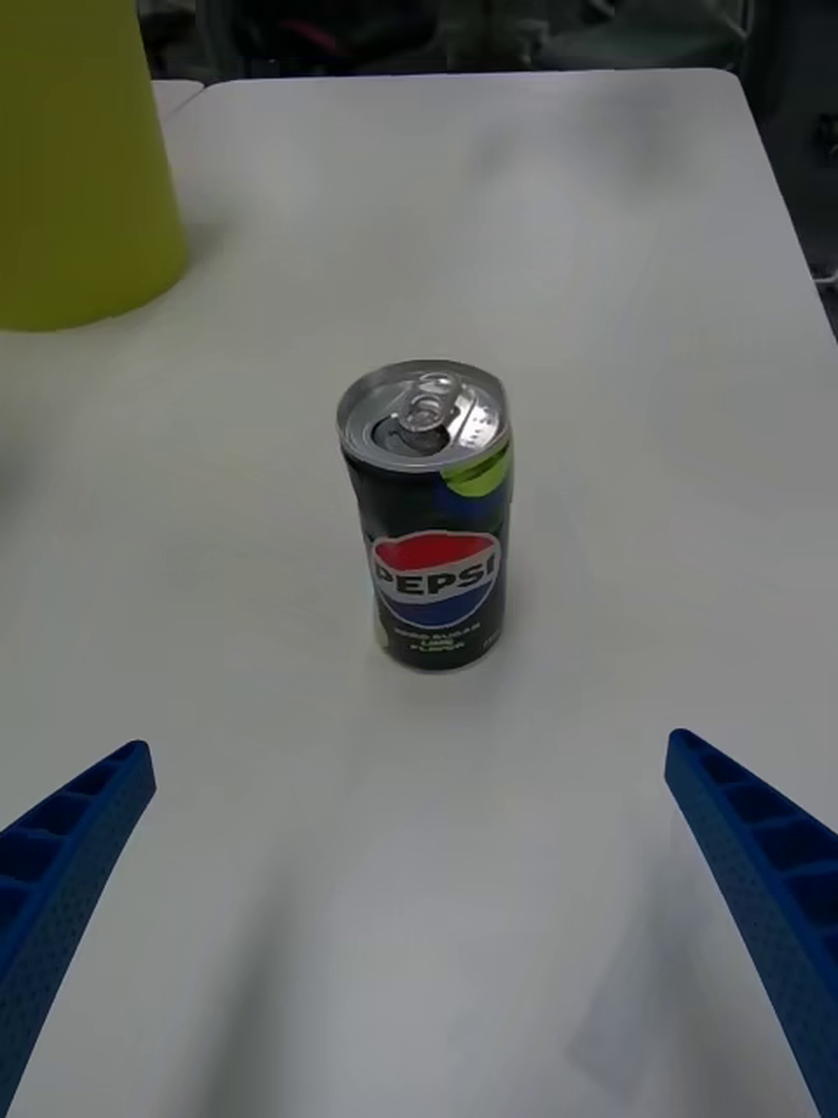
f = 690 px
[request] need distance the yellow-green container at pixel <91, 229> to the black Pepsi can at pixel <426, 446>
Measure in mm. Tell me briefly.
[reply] My estimate is 347 mm.
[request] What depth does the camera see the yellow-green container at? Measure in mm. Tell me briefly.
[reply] Looks like 417 mm.
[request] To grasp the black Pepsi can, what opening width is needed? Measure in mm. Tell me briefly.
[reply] About 46 mm.
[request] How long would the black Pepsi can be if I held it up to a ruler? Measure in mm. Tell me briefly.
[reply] 111 mm or so.
